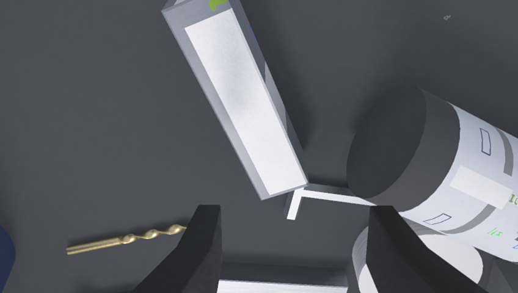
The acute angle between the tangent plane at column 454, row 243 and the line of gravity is 90 degrees.
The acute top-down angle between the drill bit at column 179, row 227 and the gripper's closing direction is 15 degrees.
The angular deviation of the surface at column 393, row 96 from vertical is 0 degrees.
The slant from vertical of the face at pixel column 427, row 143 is 53 degrees.
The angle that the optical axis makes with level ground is 57 degrees.
